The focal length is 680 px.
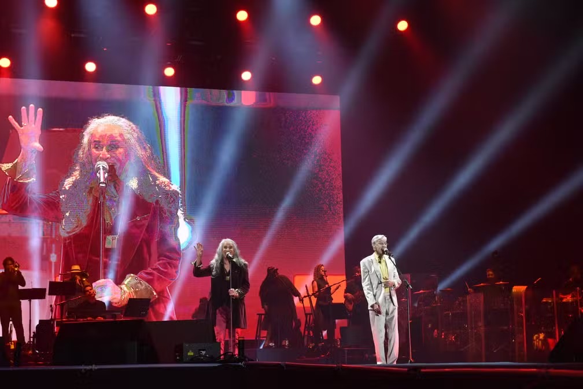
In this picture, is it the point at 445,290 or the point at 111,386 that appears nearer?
the point at 111,386

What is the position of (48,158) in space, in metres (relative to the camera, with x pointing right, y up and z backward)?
(-3.99, 0.58, -11.20)

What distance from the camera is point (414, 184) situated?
12711 millimetres

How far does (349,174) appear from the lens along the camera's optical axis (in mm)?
12711

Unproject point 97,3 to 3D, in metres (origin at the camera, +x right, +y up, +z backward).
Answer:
(-3.01, 2.96, -10.58)

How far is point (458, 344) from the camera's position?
10953mm

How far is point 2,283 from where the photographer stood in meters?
10.2

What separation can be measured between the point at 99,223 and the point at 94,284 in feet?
3.40

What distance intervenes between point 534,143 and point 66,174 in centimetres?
786

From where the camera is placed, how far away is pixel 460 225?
40.8 ft

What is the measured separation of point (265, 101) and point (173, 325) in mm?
7890

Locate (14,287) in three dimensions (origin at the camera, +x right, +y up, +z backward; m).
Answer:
(-4.12, -1.38, -10.12)

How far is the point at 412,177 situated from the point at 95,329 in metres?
9.22

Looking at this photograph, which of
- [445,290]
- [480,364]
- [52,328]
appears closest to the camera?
[480,364]

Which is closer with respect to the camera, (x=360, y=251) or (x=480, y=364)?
(x=480, y=364)

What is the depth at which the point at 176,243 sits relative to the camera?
11.6m

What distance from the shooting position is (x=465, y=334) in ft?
35.6

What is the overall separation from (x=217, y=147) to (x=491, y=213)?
4.99 metres

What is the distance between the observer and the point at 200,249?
9.38 meters

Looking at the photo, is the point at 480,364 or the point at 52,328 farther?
the point at 52,328

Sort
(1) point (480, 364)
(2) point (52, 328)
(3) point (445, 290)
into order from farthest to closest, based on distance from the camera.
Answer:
(3) point (445, 290)
(2) point (52, 328)
(1) point (480, 364)

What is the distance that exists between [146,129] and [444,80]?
529 cm

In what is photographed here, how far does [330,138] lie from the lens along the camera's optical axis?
12305mm
